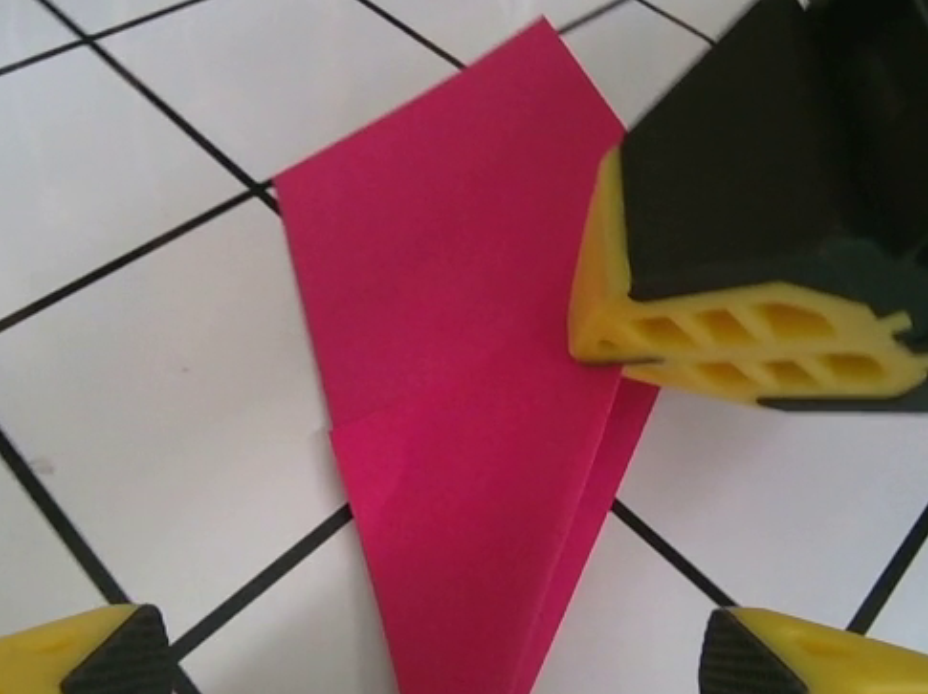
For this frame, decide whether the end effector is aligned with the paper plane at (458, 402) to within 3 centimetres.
yes
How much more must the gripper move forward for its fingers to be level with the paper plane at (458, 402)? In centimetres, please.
10 centimetres
